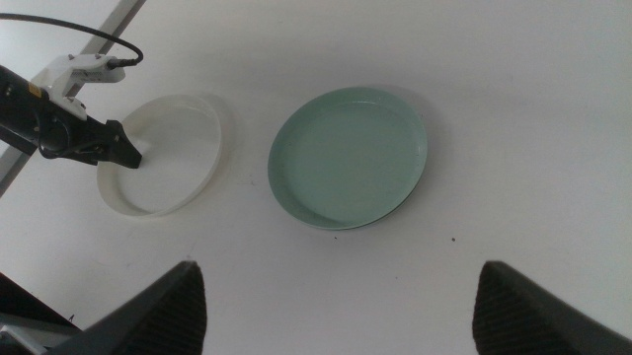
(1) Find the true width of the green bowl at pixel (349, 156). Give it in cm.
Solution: In reality, the green bowl at pixel (349, 156) is 18.6 centimetres wide.
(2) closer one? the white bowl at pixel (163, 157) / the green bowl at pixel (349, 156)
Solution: For the white bowl at pixel (163, 157) versus the green bowl at pixel (349, 156), closer to the camera is the green bowl.
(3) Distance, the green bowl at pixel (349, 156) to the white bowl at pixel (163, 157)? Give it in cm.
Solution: Between the green bowl at pixel (349, 156) and the white bowl at pixel (163, 157), the distance is 26.5 centimetres.
